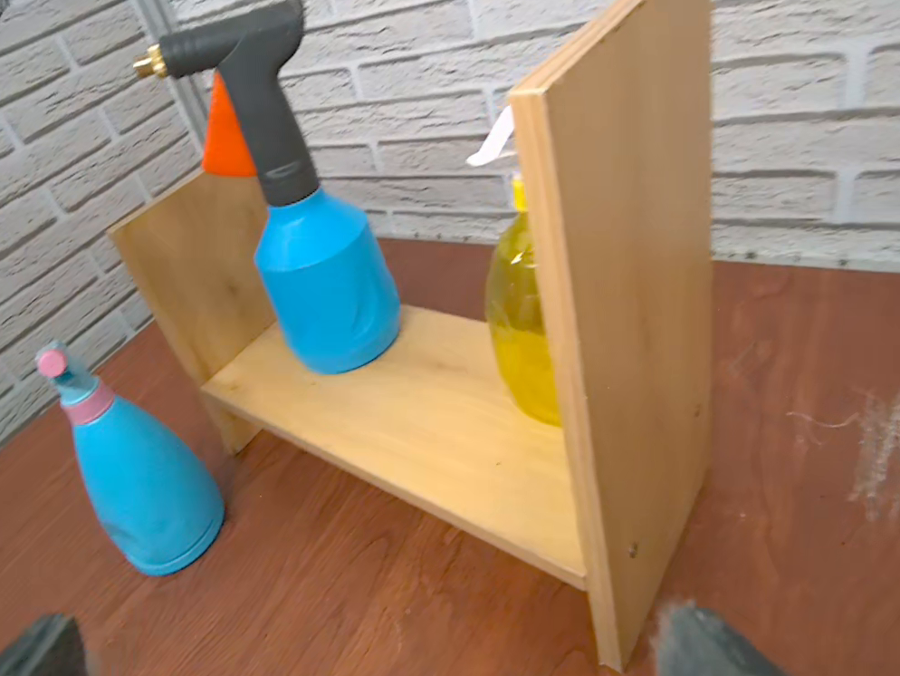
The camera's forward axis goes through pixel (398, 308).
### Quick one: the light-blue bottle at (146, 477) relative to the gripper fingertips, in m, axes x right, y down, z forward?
(-0.168, 0.069, 0.347)

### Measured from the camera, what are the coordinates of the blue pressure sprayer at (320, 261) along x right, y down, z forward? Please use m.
(-0.041, -0.025, 0.433)

